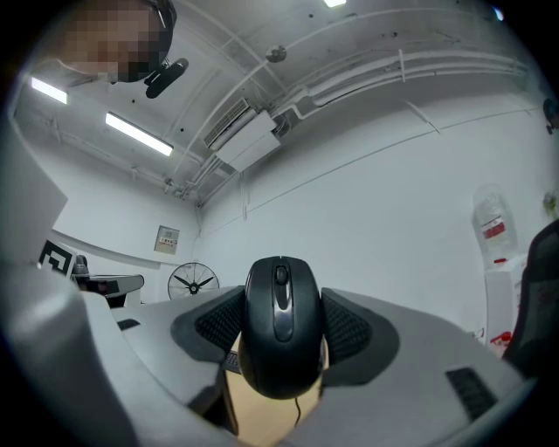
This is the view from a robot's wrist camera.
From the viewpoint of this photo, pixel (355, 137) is 122 cm away.
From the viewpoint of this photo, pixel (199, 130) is 139 cm away.
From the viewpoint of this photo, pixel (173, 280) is 150 cm away.
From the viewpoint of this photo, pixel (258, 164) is 219 cm away.
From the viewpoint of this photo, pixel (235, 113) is 127 cm away.
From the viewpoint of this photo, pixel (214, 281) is 182 cm away.
